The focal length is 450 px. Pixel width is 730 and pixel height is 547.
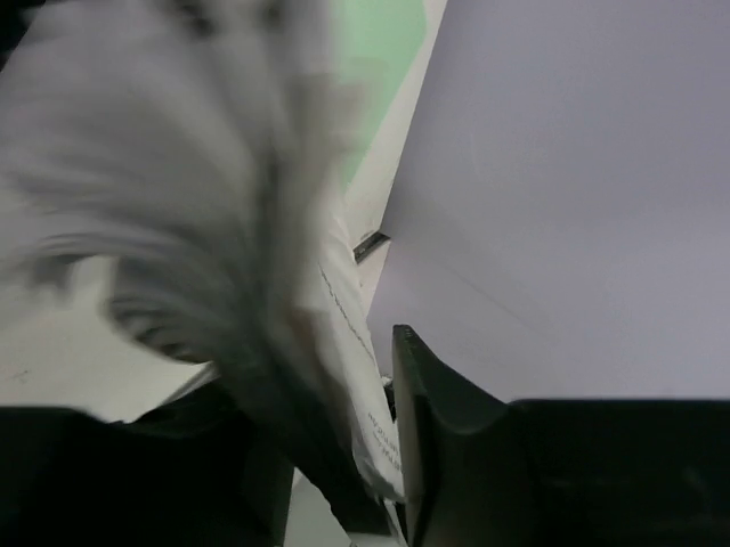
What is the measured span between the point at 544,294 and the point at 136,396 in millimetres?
587

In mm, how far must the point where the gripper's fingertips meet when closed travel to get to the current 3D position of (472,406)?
76

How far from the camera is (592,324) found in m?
0.69

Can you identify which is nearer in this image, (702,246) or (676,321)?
(702,246)

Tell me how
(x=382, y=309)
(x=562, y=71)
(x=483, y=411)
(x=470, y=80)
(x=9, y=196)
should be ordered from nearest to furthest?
1. (x=483, y=411)
2. (x=9, y=196)
3. (x=562, y=71)
4. (x=470, y=80)
5. (x=382, y=309)

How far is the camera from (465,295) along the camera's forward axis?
768mm

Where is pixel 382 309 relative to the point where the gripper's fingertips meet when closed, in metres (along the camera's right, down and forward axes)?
(0.034, 0.042, 0.710)

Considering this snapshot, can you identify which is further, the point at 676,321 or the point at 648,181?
the point at 676,321

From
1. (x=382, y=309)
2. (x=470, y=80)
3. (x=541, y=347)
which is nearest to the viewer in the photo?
(x=470, y=80)

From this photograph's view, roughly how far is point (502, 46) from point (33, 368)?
0.61 m

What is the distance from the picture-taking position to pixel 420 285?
0.80 meters

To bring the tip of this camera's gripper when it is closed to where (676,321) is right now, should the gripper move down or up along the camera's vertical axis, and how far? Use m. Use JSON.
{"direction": "down", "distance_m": 0.045}

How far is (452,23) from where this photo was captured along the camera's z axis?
0.60m

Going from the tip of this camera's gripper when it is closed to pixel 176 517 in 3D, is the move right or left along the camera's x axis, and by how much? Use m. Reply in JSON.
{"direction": "left", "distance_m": 0.020}

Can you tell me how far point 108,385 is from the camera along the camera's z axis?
312mm

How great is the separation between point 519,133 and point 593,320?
0.31 meters

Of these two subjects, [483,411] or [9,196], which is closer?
[483,411]

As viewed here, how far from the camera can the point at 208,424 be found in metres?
0.07

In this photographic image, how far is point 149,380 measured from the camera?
352mm

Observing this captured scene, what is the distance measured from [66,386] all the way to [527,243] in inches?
23.85

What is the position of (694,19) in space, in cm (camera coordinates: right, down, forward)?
(36.6, -29.2, 49.7)

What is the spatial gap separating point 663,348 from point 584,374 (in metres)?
0.12

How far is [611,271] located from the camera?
2.111 feet

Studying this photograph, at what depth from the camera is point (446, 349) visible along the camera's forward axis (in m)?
0.83

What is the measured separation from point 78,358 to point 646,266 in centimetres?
66.9

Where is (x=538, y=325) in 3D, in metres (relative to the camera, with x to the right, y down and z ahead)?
(0.280, 0.076, 0.730)

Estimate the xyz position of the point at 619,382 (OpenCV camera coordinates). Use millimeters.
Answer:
(408, 167, 716)
